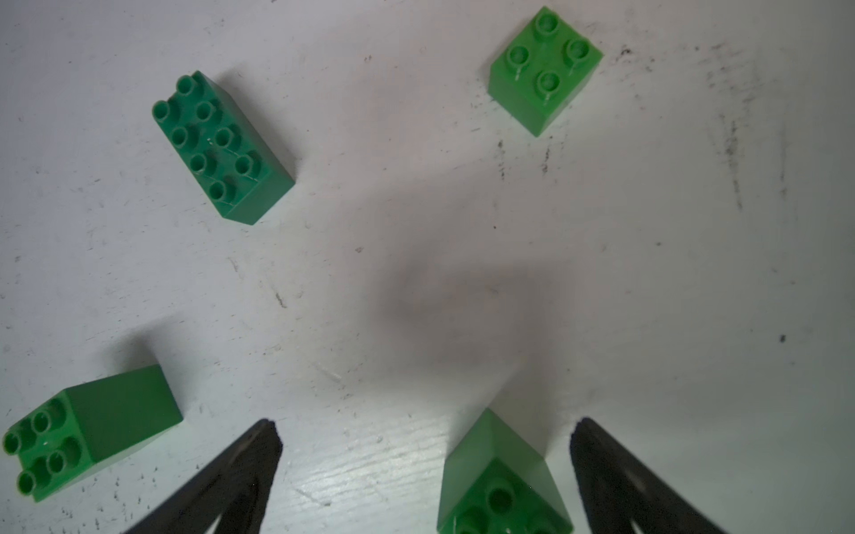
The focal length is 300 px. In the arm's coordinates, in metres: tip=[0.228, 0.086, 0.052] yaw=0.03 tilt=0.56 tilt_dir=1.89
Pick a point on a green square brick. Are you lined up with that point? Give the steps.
Green square brick: pixel (498, 466)
Where the gripper would land: (444, 388)
Offset right in the picture: about 0.023 m
Offset up in the picture: about -0.011 m
Picture right, in the arm's axes = (cos(yaw), sin(yaw)) = (cos(0.03), sin(0.03)) = (1.000, 0.030)
Picture up, in the arm's axes = (-sin(yaw), cos(yaw)) = (-0.030, 1.000)
Move = offset right * picture right + offset up * picture up = 0.023 * (1.000, 0.030) + (-0.011) * (-0.030, 1.000) = (0.023, -0.010) m
New position = tip + move = (0.228, 0.086) + (0.023, -0.010) = (0.251, 0.076) m
Distance to move = sqrt(0.023^2 + (-0.010)^2) = 0.025 m
Lined up (within 0.02 m)? 0.025 >= 0.02, so no
